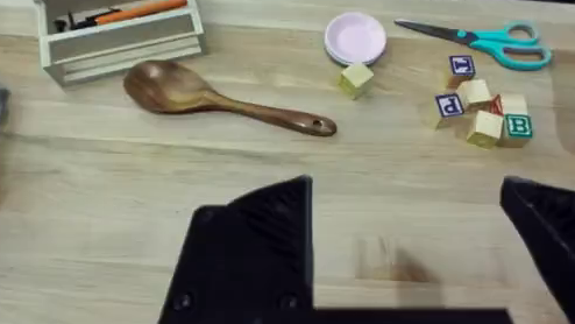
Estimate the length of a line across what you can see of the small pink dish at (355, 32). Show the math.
Physical size ≈ 8.0 cm
Edge pixels: (325, 39), (385, 39)
Size in the image = 385 - 325 = 60 px
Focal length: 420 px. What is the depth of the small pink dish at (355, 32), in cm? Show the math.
Distance = focal length * physical size / size in the image = 420 * 8.0 / 60 = 56.0 cm
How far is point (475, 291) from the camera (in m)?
0.447
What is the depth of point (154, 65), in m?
0.516
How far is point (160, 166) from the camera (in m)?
0.486
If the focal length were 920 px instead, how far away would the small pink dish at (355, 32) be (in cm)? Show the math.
Distance = focal length * physical size / size in the image = 920 * 8.0 / 60 = 122.7 cm
